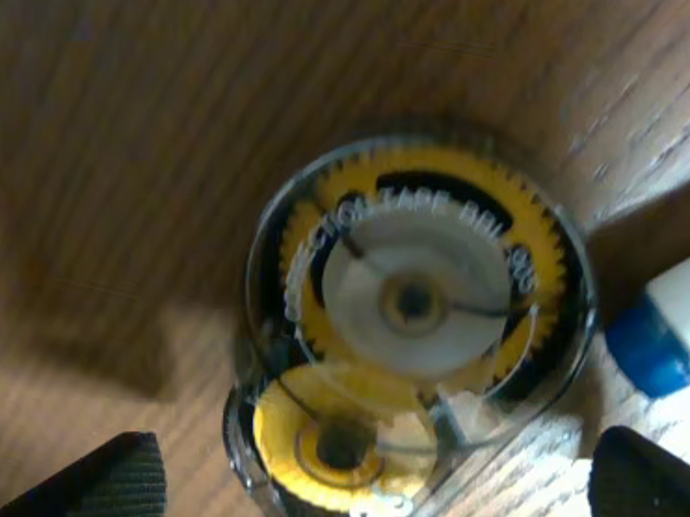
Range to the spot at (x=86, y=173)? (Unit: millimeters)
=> 98 mm, roughly.
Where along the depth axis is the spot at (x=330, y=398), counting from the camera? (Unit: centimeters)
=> Estimated at 8.9 cm.
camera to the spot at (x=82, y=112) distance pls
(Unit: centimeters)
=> Looks like 9.4 cm.
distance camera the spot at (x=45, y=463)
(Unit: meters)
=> Estimated at 0.125 m.
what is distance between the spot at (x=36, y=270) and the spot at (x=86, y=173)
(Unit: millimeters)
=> Looks like 22 mm.
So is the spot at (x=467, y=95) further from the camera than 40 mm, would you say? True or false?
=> true
